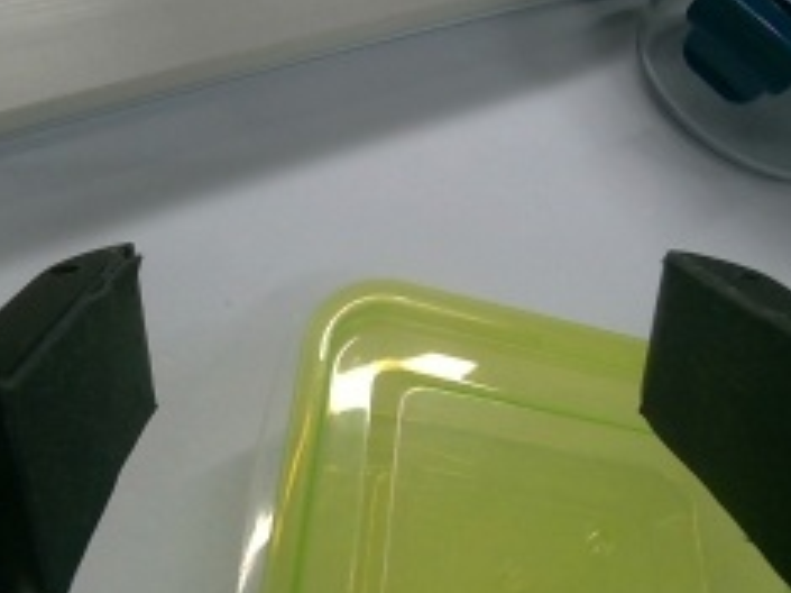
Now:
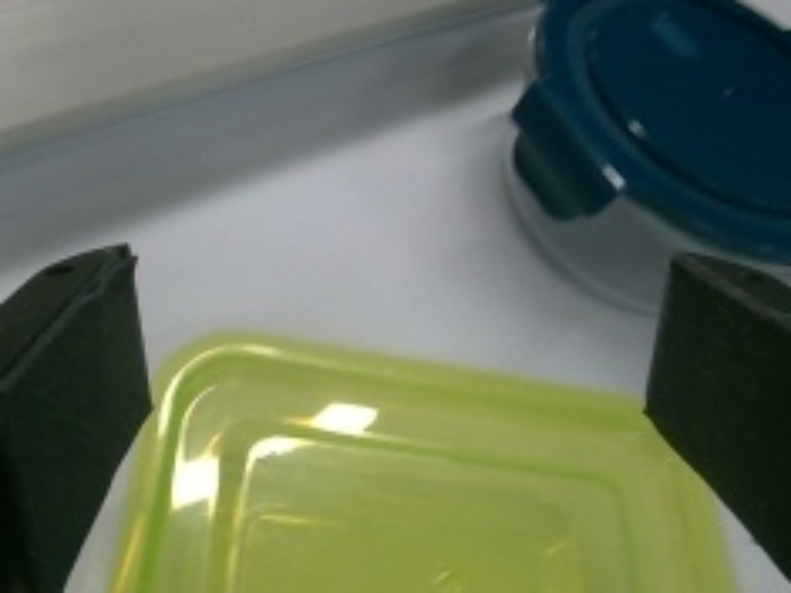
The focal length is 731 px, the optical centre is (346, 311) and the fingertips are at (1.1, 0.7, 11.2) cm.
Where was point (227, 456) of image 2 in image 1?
[374, 409]
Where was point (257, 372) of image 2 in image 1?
[398, 321]
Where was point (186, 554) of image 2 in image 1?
[340, 507]
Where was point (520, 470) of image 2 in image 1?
[642, 434]
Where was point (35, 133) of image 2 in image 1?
[166, 82]
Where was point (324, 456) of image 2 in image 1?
[461, 412]
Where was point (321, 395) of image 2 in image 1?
[456, 348]
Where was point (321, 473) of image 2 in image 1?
[458, 430]
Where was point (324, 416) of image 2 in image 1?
[459, 369]
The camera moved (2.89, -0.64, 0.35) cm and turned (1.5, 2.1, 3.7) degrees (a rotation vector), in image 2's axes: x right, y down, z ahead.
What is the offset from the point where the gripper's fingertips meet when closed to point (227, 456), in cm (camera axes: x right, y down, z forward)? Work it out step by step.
In image 1: (374, 409)
Lens distortion: small
Without the rotation = (374, 409) rotated by (-1.5, -2.1, -3.7) degrees = (354, 427)
Disparity in x = 354 − 227 = 127 px
Pixels from centre = 354 − 346 = 8 px
Depth = (focal length × move right − pixels from centre × move ahead) / disparity = (731 × 2.89 − 8 × 0.35) / 127 = (2112.59 − 2.8) / 127 = 2109.79 / 127 = 16.6 cm
Right of the camera = (x − centre x) × depth / focal length = (227 − 346) × 16.6 / 731 = -2.7 cm
Down from the camera = (y − centre y) × depth / focal length = (456 − 311) × 16.6 / 731 = 3.3 cm
Offset = (right, down, depth) − fingertips = (-2.7, 3.3, 16.6) − (1.1, 0.7, 11.2) = (-3.8, 2.6, 5.4) cm
Between the fingers? no
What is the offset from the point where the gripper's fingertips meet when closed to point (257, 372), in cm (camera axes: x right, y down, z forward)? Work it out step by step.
In image 1: (398, 321)
Lens distortion: small
Without the rotation = (398, 321) rotated by (-1.5, -2.1, -3.7) degrees = (372, 338)
Disparity in x = 372 − 257 = 115 px
Pixels from centre = 372 − 346 = 26 px
Depth = (focal length × move right − pixels from centre × move ahead) / disparity = (731 × 2.89 − 26 × 0.35) / 115 = (2112.59 − 9.1) / 115 = 2103.49 / 115 = 18.3 cm
Right of the camera = (x − centre x) × depth / focal length = (257 − 346) × 18.3 / 731 = -2.2 cm
Down from the camera = (y − centre y) × depth / focal length = (372 − 311) × 18.3 / 731 = 1.5 cm
Offset = (right, down, depth) − fingertips = (-2.2, 1.5, 18.3) − (1.1, 0.7, 11.2) = (-3.3, 0.8, 7.1) cm
Between the fingers? no
